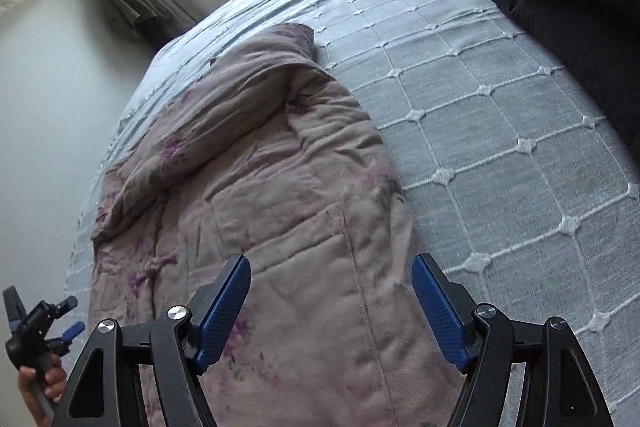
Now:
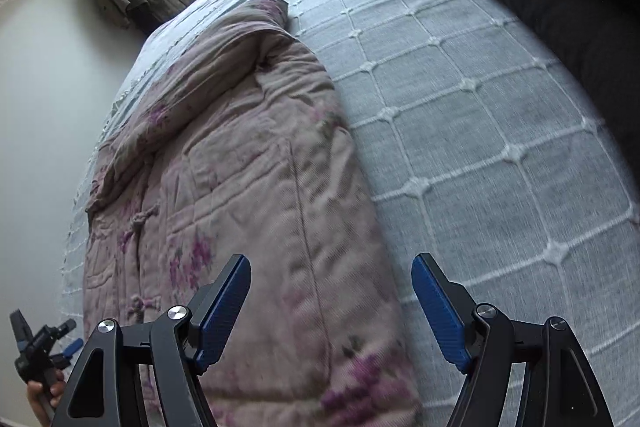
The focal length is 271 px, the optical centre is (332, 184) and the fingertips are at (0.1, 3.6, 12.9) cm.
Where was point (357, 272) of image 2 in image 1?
[428, 362]
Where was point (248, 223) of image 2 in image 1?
[295, 300]
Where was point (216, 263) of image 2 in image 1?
[255, 334]
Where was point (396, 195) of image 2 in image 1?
[455, 270]
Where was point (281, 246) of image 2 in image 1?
[343, 335]
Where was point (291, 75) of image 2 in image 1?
[332, 122]
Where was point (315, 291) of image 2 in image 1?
[384, 383]
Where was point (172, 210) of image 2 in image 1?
[194, 264]
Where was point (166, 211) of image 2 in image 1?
[186, 263]
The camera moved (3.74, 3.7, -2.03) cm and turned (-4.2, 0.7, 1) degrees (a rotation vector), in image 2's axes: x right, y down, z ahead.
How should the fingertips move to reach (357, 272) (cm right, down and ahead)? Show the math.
Match in image 1: (428, 362)
Lens distortion: too large to triangulate
Depth by eye ≈ 14.2 cm
Right of the camera ≈ 1.4 cm
Down from the camera ≈ 4.8 cm
Offset = (right, down, depth) − fingertips = (1.4, 4.8, 14.2) − (0.1, 3.6, 12.9) = (1.3, 1.2, 1.3) cm
Is that point where the fingertips would close? maybe
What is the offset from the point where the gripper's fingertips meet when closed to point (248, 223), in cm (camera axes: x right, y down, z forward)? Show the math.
Match in image 1: (295, 300)
Lens distortion: too large to triangulate
Depth by eye ≈ 19.6 cm
Right of the camera ≈ -6.3 cm
Down from the camera ≈ 2.9 cm
Offset = (right, down, depth) − fingertips = (-6.3, 2.9, 19.6) − (0.1, 3.6, 12.9) = (-6.4, -0.7, 6.7) cm
Is that point where the fingertips would close? no
